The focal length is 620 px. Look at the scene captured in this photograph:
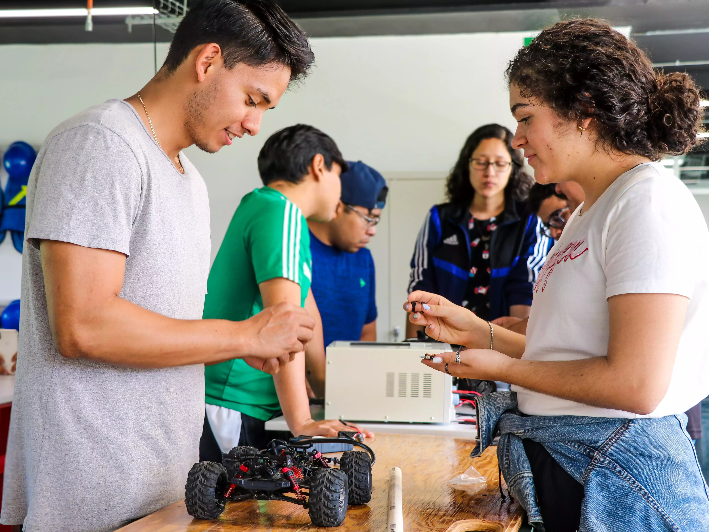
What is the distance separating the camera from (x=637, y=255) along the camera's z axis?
0.86 m

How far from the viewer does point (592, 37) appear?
39.6 inches

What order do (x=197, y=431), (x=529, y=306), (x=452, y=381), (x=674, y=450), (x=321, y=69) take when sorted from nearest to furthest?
(x=674, y=450) < (x=197, y=431) < (x=452, y=381) < (x=529, y=306) < (x=321, y=69)

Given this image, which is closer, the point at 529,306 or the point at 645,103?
the point at 645,103

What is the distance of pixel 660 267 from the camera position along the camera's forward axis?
0.85 m

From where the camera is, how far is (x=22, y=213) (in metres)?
4.49

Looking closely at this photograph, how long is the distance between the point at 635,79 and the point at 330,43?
3811 millimetres

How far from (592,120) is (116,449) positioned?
93 centimetres

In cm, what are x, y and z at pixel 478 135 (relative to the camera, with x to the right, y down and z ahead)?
(55, -59, 279)

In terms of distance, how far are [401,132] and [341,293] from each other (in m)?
2.07

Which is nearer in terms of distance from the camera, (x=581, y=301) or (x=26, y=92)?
(x=581, y=301)

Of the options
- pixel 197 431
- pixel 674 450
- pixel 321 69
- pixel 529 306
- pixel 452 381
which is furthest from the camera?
pixel 321 69

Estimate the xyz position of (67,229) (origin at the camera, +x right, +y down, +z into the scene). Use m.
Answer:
(-0.40, -0.05, 0.87)

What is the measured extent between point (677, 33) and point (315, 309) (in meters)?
4.21

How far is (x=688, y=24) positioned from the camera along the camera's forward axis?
4575mm

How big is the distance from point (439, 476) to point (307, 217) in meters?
1.01

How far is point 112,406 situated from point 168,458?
148 millimetres

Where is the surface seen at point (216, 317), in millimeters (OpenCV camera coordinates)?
(-364, 136, 1633)

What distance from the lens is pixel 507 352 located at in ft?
4.32

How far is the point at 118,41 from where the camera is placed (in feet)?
15.1

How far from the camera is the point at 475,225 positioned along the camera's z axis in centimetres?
280

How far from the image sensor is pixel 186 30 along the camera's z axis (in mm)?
1133

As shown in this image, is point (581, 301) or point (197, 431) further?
point (197, 431)
